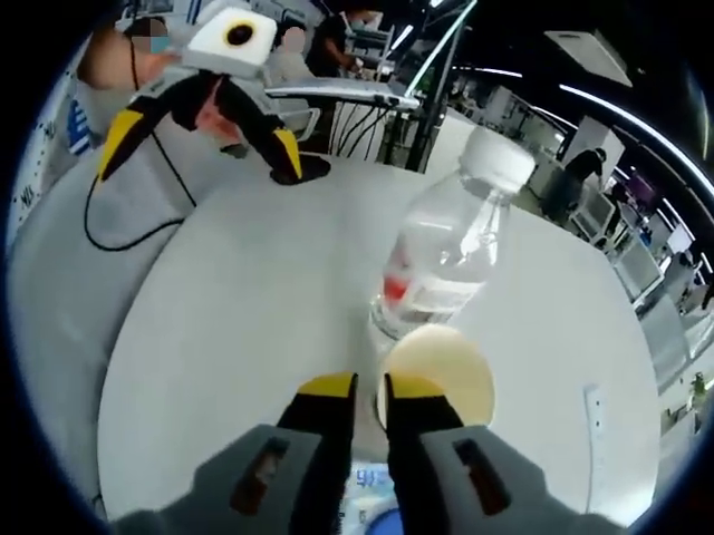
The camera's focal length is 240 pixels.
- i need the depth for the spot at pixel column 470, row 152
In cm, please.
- Approx. 8.2 centimetres.
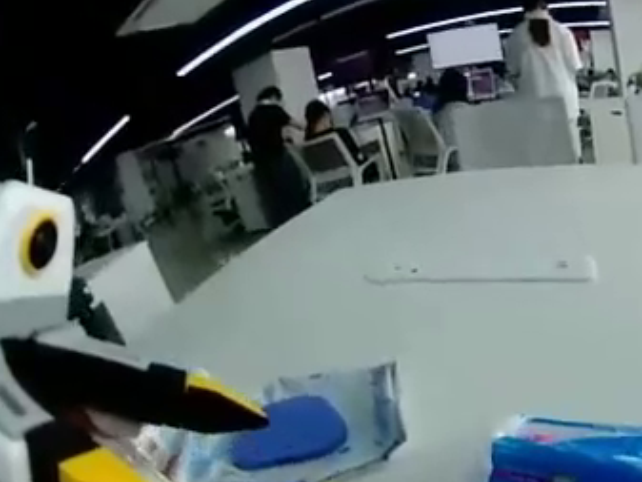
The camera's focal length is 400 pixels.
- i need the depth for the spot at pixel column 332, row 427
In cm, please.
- Approx. 29.7 centimetres.
